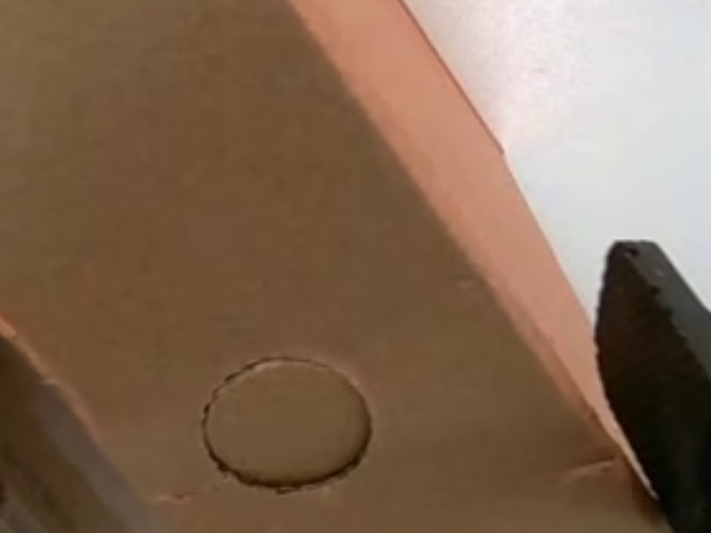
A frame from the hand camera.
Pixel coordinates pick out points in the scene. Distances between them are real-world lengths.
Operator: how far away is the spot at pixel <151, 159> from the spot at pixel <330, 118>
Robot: 2.0 cm.
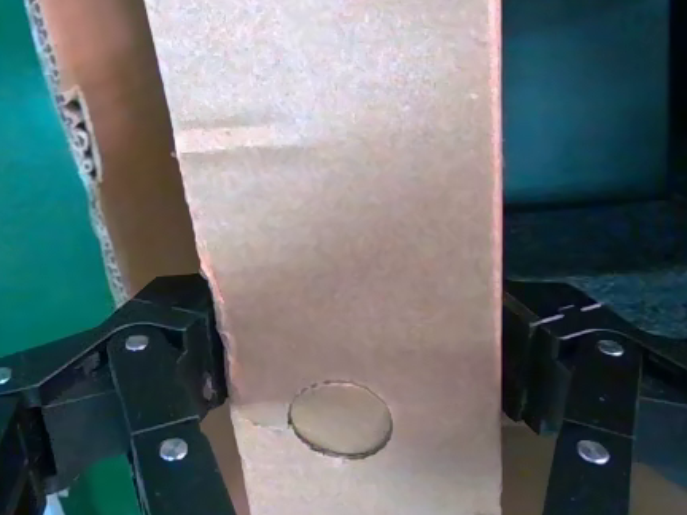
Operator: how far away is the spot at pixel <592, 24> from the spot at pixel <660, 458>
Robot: 34.7 cm.
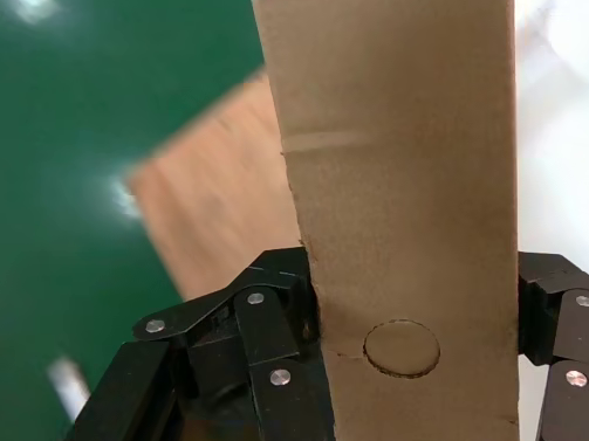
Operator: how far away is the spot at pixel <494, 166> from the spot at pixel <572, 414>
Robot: 5.5 cm.
